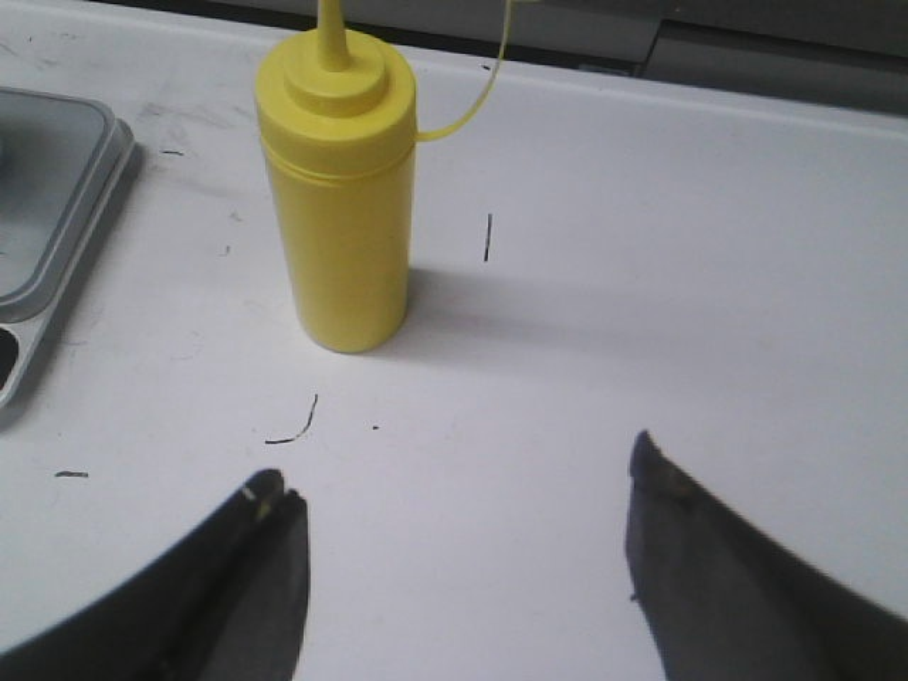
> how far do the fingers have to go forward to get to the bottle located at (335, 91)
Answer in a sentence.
The forward offset of the bottle located at (335, 91) from the gripper's fingertips along the gripper's axis is 0.162 meters.
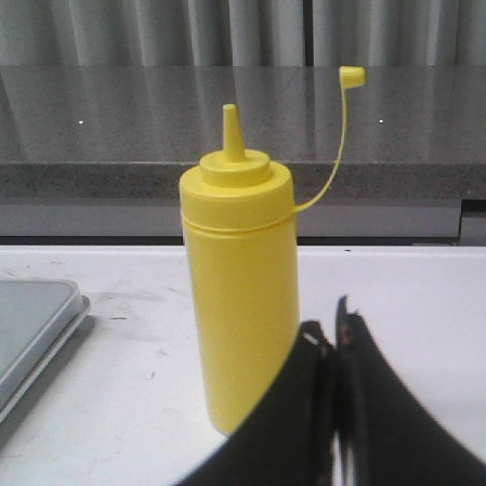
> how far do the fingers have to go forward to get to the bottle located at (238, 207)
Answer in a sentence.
The forward offset of the bottle located at (238, 207) from the gripper's fingertips along the gripper's axis is 0.152 meters.
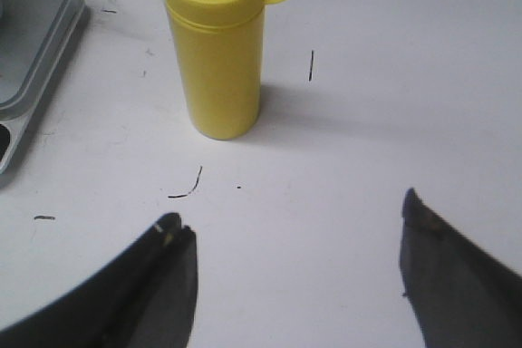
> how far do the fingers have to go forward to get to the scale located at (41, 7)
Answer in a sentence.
The forward offset of the scale located at (41, 7) from the gripper's fingertips along the gripper's axis is 0.304 meters.
